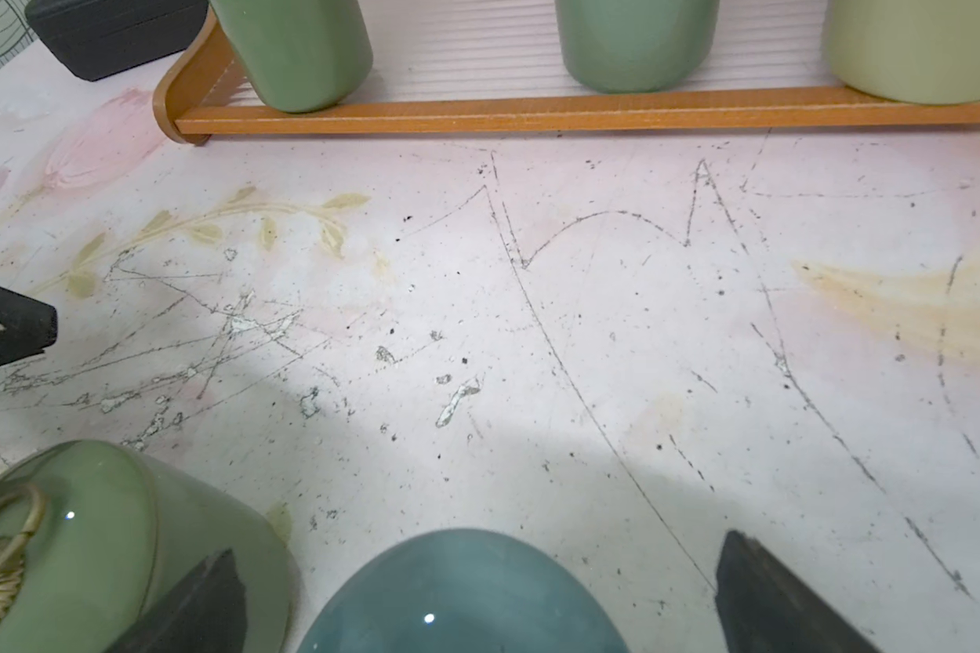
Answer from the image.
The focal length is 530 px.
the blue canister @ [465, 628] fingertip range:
1.1 cm
